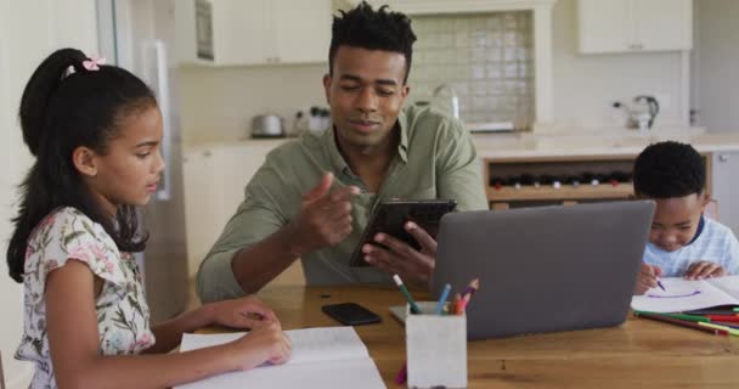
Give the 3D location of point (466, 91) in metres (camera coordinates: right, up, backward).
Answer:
(0.72, 0.76, -5.75)

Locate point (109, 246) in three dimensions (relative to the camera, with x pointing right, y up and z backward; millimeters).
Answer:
(-389, -77, -1158)

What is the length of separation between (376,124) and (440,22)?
4139 mm

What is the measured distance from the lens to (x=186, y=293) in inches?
164

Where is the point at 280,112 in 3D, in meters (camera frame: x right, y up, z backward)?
(-0.67, 0.62, -5.81)

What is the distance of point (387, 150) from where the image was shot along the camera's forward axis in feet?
6.21

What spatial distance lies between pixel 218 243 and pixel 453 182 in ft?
1.85

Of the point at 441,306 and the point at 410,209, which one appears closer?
the point at 441,306

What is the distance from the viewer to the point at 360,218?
1812 millimetres

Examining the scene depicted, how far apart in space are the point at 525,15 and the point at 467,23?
0.43 metres

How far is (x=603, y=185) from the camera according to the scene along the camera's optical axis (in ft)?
11.0

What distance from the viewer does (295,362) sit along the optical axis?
1101mm

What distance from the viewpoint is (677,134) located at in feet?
16.4

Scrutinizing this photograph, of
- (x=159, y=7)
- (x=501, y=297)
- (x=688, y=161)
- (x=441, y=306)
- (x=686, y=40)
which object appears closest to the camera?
(x=441, y=306)

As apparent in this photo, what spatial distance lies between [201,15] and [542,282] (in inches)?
170

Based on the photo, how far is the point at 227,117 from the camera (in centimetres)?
586

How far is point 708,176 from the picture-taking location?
128 inches

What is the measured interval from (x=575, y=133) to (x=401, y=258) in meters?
4.41

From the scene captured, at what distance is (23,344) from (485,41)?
16.2 feet

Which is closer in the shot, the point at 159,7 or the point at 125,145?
the point at 125,145

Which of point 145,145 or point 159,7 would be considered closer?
point 145,145

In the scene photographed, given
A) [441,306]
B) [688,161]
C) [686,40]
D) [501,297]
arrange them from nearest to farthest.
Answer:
1. [441,306]
2. [501,297]
3. [688,161]
4. [686,40]

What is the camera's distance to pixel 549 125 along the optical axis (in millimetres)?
5594
